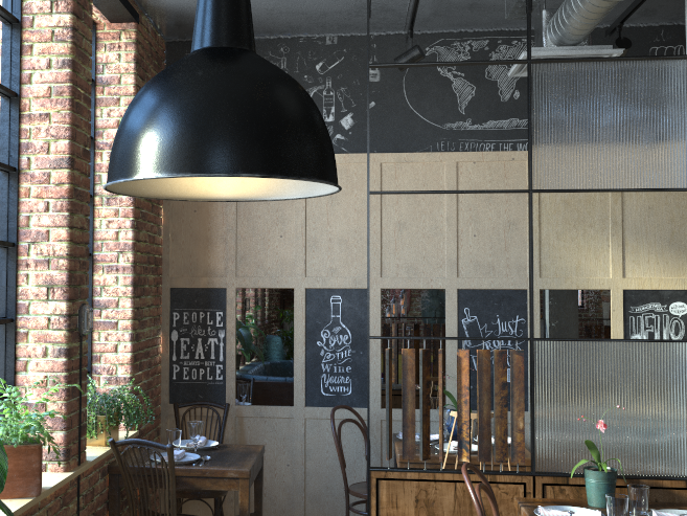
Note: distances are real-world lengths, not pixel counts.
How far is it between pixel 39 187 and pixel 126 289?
131 centimetres

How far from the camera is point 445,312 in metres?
6.02

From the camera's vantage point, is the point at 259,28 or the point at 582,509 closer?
the point at 582,509

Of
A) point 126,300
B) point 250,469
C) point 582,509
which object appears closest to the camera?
point 582,509

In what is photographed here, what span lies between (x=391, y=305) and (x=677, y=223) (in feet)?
5.98

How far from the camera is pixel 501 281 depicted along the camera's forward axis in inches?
237

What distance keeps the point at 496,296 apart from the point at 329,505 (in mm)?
1702

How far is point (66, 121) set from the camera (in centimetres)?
406

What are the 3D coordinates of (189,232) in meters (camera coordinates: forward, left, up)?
(6.06, 1.02, 0.17)

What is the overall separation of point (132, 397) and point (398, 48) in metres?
2.88

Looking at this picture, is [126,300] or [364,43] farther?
[364,43]

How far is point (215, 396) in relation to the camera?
19.7 feet

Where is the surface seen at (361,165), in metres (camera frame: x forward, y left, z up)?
(6.06, -0.11, 0.60)

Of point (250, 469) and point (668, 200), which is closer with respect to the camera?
point (250, 469)

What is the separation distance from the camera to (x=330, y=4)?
5.47 meters

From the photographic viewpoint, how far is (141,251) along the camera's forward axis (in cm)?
544

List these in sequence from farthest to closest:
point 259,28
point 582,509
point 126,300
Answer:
point 259,28, point 126,300, point 582,509

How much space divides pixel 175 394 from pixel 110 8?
2.51 metres

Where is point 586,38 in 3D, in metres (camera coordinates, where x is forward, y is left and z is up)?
(5.11, -1.28, 1.18)

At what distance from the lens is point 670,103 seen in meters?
4.31

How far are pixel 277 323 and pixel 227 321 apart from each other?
0.33 metres

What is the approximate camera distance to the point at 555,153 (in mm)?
4306

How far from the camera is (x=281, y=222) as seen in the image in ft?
19.8
